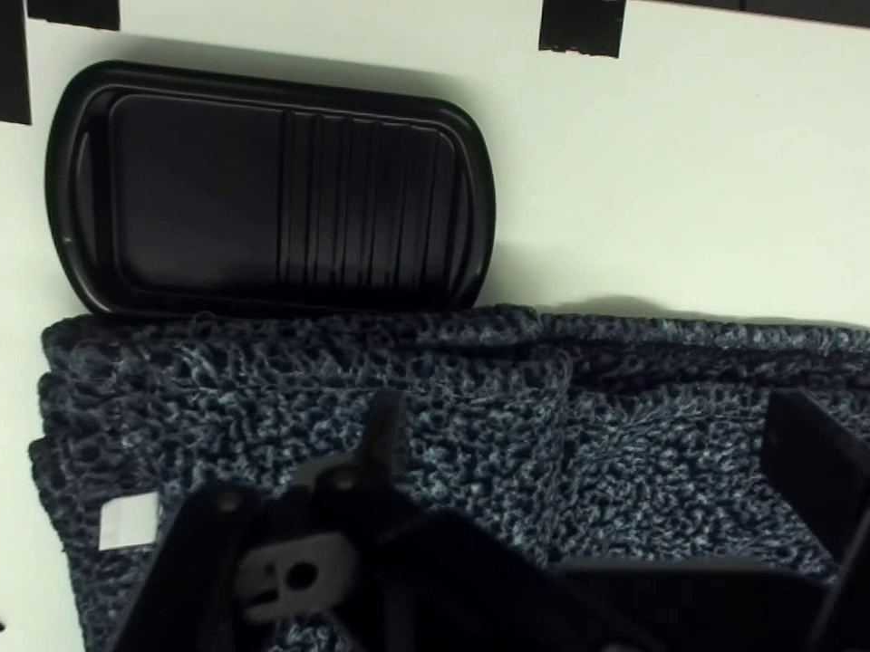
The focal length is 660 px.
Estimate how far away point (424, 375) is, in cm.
39.0
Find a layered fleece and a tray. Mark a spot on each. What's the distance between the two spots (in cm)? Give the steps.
Layered fleece: at (468, 435), depth ≈ 39.6 cm
Tray: at (215, 191), depth ≈ 42.0 cm
Offset in the image plane ≈ 21.9 cm
Depth offset = 42.0 - 39.6 = 2.4 cm
Total distance = √(offset in the image plane² + depth offset²) = √(21.9² + 2.4²) = 22.0 cm
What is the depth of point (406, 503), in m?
0.109
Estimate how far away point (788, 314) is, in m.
0.478
